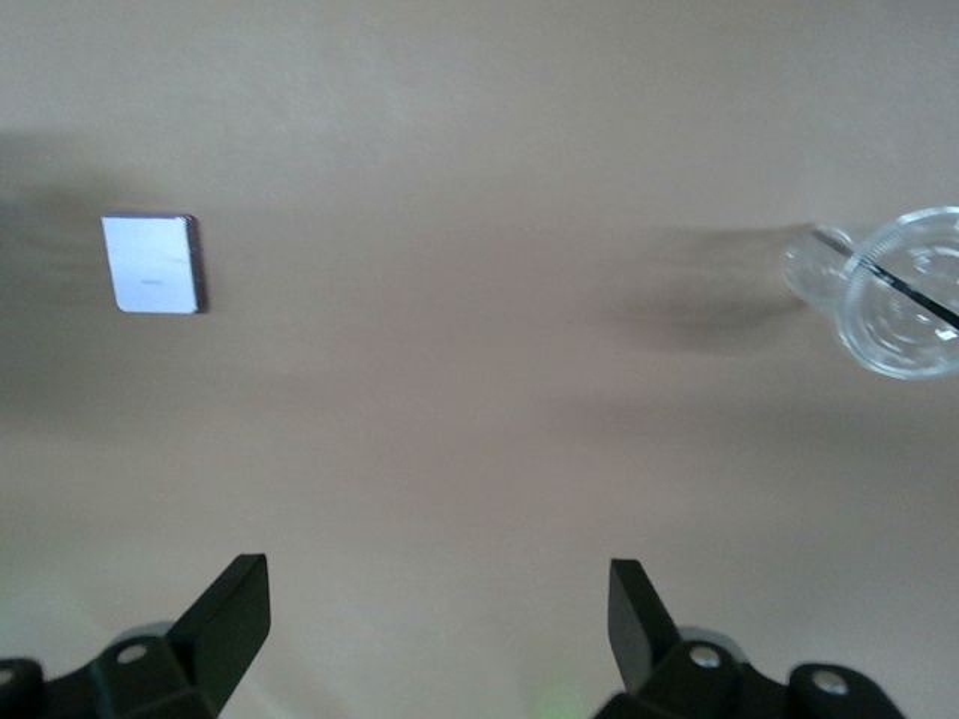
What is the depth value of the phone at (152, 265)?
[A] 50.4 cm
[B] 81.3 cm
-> [A] 50.4 cm
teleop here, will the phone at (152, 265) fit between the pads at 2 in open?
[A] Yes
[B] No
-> [B] No
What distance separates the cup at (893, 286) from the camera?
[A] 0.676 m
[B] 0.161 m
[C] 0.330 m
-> [C] 0.330 m
